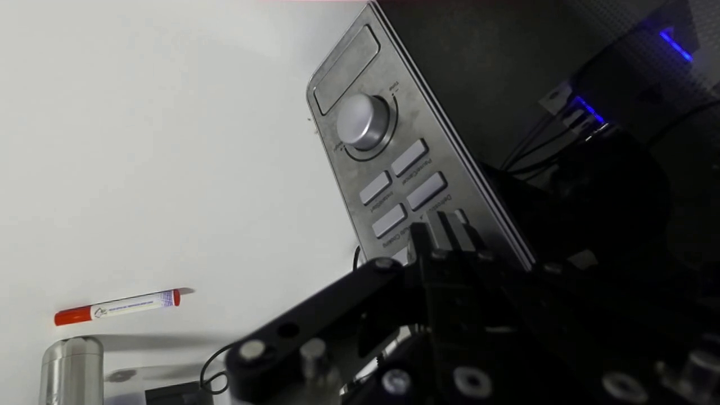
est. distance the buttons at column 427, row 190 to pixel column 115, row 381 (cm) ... 83.0
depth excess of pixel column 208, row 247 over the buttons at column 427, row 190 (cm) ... 26.6
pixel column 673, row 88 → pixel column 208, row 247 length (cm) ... 69.4
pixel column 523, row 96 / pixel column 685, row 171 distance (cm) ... 40.9
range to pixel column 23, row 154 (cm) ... 27.2
